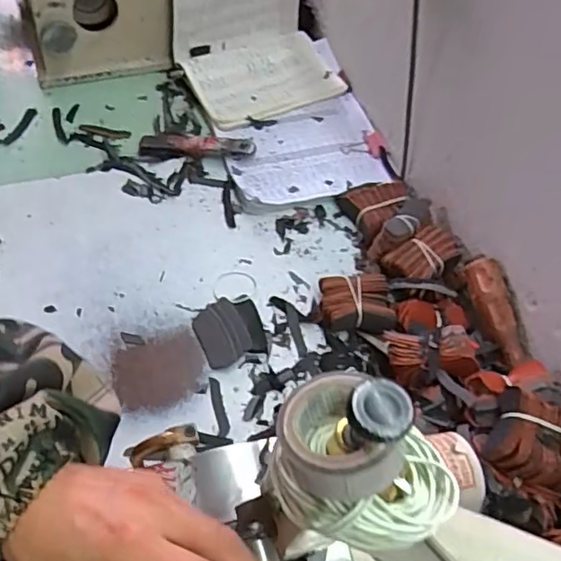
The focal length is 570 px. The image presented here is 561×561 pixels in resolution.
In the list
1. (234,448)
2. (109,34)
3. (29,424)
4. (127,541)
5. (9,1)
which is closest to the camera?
(127,541)

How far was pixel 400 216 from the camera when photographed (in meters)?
0.674

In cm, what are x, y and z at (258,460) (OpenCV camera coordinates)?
(-1.7, 13.2, 40.6)

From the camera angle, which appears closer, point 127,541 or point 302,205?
point 127,541

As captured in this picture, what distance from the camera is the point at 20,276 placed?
622 mm

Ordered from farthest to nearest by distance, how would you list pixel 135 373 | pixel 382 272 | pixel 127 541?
pixel 382 272 > pixel 135 373 > pixel 127 541

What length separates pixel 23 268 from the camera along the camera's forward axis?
630mm

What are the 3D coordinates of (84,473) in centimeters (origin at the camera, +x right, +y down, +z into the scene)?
(-10.3, 10.2, 28.5)

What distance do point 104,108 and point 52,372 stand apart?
0.564 metres

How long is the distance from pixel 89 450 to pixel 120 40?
660 millimetres

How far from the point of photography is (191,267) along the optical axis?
0.664 metres

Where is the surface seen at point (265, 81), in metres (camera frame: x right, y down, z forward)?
(-0.025, -0.274, 0.845)

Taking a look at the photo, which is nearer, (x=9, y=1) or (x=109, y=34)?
(x=109, y=34)

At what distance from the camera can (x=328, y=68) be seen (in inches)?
34.05

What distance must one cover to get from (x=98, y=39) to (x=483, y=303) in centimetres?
60.5

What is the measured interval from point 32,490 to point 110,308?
0.368 metres

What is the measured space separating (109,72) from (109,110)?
0.062 m

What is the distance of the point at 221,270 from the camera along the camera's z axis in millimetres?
667

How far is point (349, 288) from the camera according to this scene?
2.100 ft

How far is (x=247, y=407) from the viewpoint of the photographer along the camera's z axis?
57.8 cm

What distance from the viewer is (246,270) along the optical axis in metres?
0.671

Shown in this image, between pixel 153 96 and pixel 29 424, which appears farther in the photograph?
pixel 153 96

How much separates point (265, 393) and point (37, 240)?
12.76 inches
